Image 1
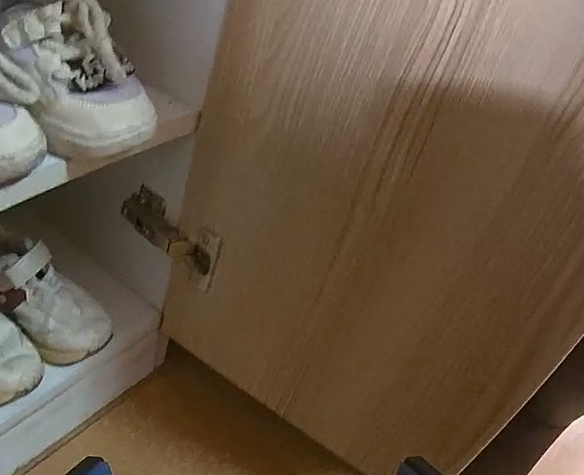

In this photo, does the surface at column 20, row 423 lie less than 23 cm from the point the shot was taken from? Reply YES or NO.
NO
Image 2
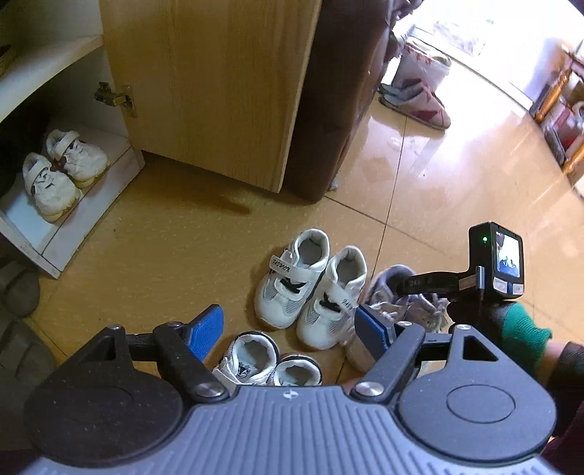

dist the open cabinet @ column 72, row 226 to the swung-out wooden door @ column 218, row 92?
32 cm
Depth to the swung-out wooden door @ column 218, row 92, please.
28 cm
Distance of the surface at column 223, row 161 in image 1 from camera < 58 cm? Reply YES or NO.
YES
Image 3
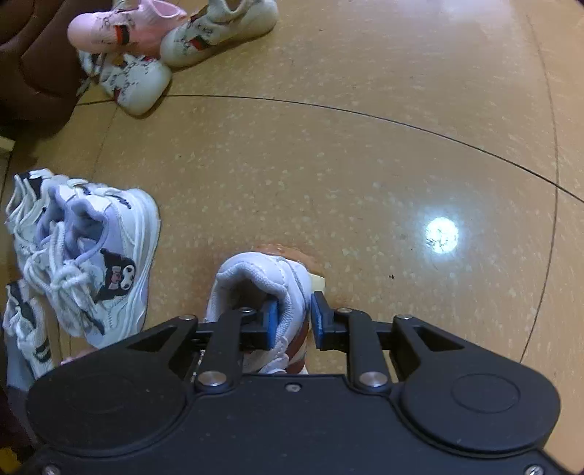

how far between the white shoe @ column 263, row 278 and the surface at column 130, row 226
14 cm
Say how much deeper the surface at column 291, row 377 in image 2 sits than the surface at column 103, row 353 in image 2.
25 cm
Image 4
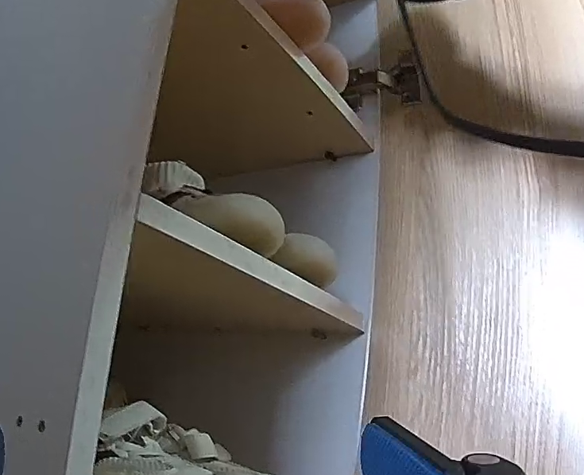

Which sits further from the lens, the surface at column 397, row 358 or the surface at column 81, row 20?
the surface at column 397, row 358
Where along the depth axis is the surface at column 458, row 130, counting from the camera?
48 cm
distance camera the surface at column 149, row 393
56 cm
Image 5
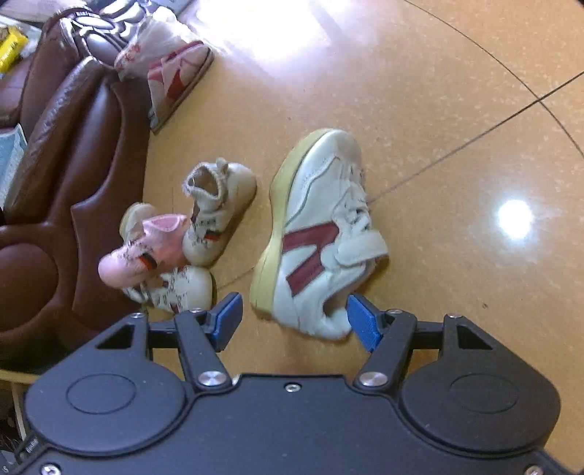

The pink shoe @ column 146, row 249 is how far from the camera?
28 cm
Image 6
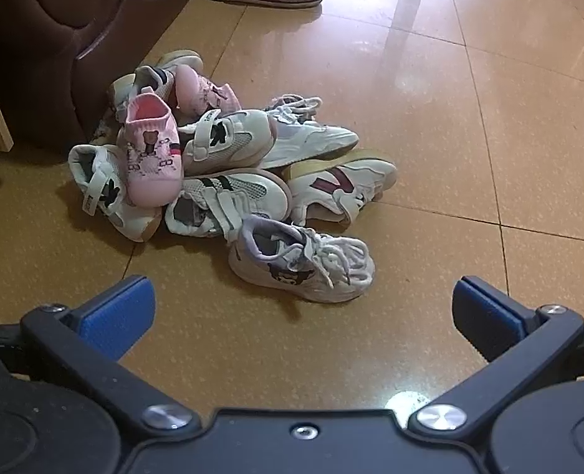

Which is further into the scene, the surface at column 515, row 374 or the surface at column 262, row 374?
the surface at column 262, row 374
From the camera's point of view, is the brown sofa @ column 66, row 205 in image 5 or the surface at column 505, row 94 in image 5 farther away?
the brown sofa @ column 66, row 205 in image 5
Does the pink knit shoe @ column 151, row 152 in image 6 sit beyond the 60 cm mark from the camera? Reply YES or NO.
NO
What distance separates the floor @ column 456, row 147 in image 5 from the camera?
18 cm
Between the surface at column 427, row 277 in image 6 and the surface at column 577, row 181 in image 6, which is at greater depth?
the surface at column 577, row 181 in image 6
